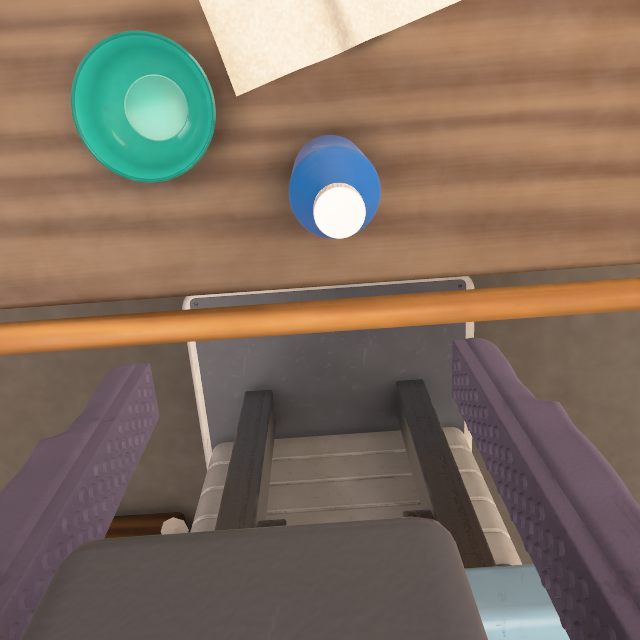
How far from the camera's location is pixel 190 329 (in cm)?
63.9

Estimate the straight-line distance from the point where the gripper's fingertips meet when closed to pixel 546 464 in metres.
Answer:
0.07

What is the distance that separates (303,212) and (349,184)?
47 millimetres

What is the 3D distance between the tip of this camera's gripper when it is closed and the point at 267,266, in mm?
475

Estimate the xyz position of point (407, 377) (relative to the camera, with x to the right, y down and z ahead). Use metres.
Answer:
(0.173, 0.114, 1.211)

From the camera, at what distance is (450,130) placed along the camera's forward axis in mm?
590

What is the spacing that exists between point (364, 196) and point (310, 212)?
0.132 ft

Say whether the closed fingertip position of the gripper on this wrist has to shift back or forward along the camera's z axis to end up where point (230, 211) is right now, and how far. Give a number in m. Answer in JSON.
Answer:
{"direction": "forward", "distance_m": 0.446}

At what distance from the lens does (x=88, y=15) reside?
55.2cm

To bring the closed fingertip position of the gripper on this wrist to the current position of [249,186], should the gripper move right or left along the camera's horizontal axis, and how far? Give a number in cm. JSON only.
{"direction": "left", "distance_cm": 6.5}

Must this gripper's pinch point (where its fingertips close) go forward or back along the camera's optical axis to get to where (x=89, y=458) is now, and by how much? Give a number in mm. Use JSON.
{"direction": "back", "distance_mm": 47}

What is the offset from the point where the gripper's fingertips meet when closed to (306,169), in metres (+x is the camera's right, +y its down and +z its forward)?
(-0.005, -0.127, 0.284)

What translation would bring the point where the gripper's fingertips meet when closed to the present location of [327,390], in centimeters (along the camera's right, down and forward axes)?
(1.9, 12.4, 105.0)

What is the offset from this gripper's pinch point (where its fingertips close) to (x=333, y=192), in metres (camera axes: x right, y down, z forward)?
(0.013, -0.097, 0.224)

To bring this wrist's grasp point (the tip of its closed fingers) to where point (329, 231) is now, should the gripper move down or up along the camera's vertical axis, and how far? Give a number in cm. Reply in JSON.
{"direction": "up", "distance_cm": 7.4}

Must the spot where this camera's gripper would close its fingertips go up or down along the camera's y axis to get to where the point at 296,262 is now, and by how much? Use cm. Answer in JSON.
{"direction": "up", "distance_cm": 7.6}

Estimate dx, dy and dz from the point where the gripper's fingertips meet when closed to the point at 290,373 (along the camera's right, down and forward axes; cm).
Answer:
(-5.3, 8.9, 103.6)

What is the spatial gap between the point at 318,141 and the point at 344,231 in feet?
0.53

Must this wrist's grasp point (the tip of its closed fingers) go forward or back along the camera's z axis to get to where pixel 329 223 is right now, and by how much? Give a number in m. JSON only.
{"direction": "forward", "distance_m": 0.230}

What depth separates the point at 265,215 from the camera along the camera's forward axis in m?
0.62
